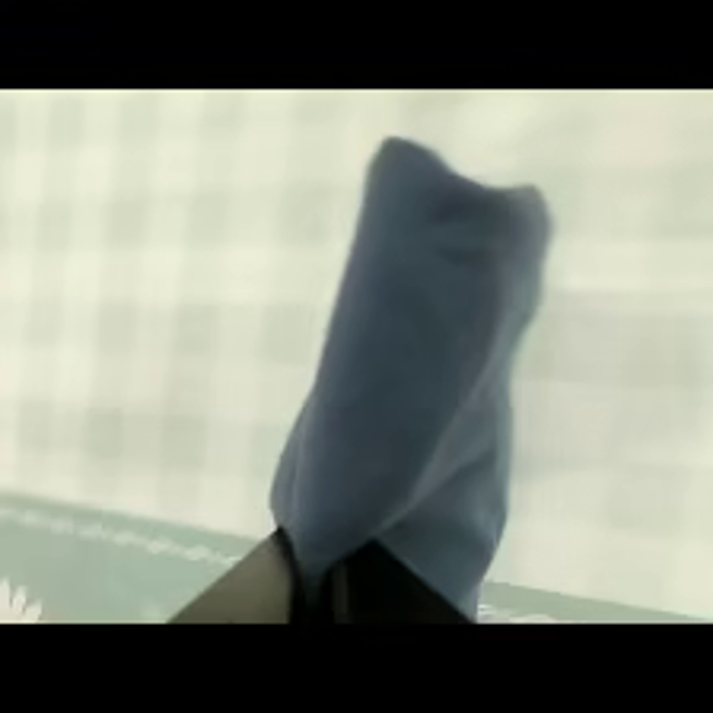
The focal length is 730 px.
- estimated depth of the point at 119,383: 56 centimeters
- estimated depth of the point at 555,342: 41 centimeters
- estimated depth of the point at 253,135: 49 centimeters
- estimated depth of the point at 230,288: 51 centimeters
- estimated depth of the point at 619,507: 40 centimeters
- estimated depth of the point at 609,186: 39 centimeters
